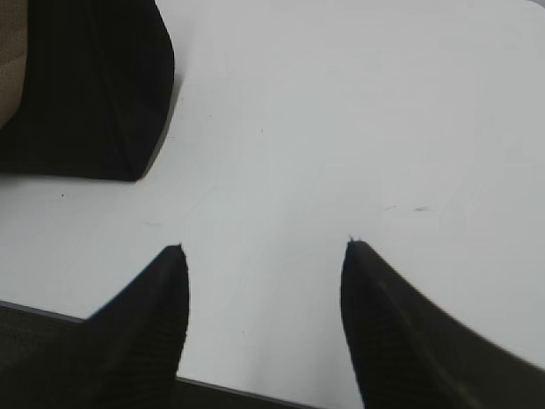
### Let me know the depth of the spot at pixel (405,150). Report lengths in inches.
I'd say 17.2 in.

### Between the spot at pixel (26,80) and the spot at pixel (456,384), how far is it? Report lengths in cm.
Approximately 36.5 cm.

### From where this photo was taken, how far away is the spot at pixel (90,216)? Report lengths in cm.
Estimated at 38.9 cm.

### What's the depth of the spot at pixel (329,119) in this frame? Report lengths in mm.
It's roughly 459 mm from the lens.

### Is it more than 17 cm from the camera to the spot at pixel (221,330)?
Yes.

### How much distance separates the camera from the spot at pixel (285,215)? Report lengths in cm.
Roughly 39.4 cm.

